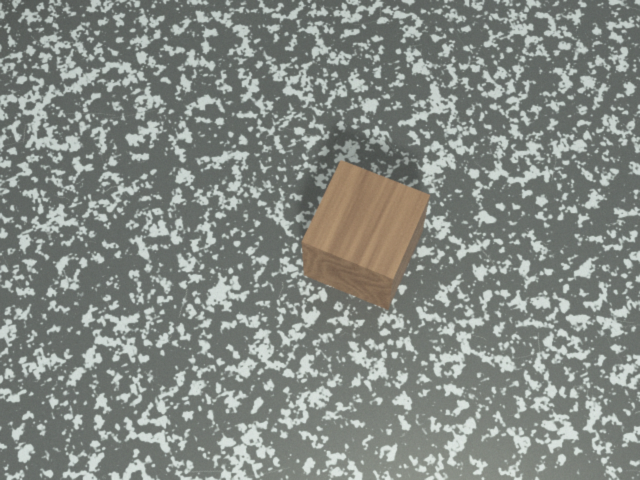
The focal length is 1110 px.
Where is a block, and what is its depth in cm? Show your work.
Pixel: (364, 234)
Edges: (315, 214), (412, 254)
Size in pixels = √((412 − 315)² + (254 − 214)²) = 105 px
True size ≈ 5.1 cm
Depth = focal length × true size / size in pixels = 1110 × 5.1 / 105 = 53.9 cm
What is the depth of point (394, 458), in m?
0.522
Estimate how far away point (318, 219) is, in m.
0.518
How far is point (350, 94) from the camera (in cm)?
59.4
